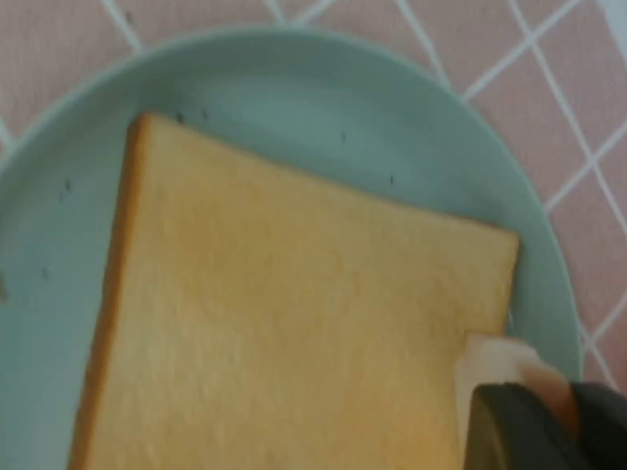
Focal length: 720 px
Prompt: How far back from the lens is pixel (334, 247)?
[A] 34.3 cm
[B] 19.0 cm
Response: [B]

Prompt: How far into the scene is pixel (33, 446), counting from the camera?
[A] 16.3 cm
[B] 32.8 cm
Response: [A]

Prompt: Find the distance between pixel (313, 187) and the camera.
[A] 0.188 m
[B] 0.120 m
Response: [A]

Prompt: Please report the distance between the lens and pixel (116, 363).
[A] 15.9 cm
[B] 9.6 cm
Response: [A]

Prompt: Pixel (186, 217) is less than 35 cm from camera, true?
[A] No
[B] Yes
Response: [B]

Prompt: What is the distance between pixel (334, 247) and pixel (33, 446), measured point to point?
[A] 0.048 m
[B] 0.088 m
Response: [B]

